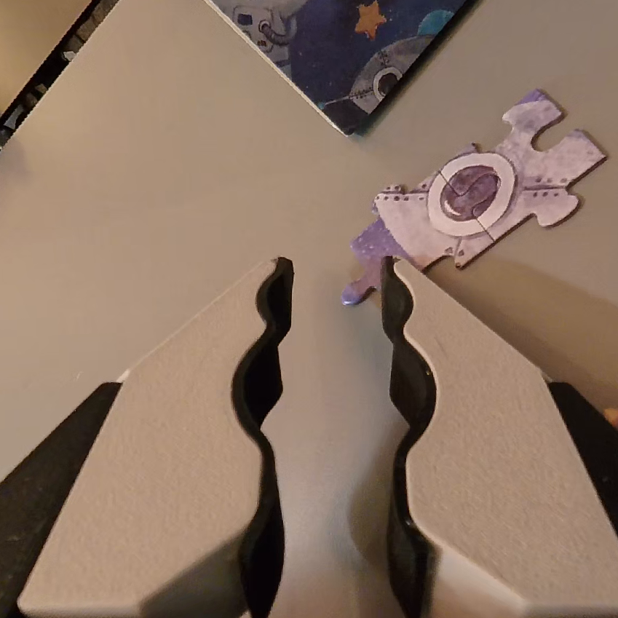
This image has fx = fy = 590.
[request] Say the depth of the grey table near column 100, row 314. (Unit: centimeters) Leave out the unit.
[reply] 21.7
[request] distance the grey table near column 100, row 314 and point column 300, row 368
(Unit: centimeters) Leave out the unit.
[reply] 9.1
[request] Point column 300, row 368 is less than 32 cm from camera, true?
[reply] yes
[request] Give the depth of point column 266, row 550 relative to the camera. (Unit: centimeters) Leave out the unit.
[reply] 7.0
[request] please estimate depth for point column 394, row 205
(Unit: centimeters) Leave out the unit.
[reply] 16.2
